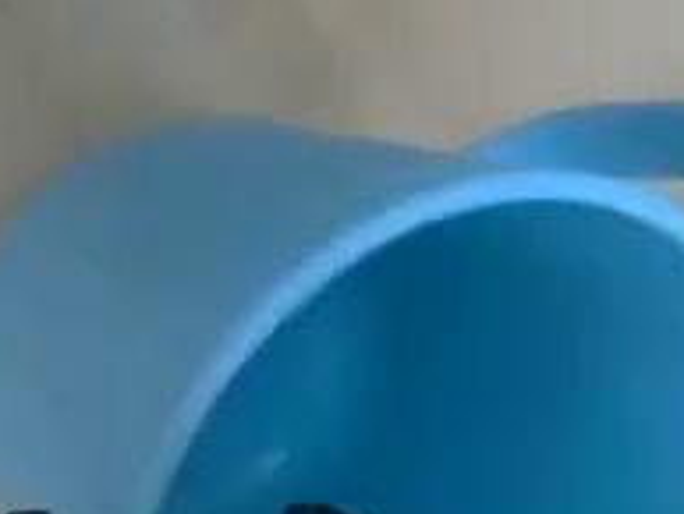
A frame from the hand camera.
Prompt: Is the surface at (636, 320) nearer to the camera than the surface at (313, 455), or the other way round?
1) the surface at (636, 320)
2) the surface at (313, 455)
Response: 1

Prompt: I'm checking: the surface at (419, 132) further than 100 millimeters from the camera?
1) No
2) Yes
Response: 2

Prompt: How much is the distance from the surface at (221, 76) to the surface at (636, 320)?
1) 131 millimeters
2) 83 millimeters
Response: 2

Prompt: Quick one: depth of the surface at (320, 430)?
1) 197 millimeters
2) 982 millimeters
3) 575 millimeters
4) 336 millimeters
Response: 1

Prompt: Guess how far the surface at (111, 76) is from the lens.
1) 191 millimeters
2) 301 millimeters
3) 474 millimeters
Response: 1

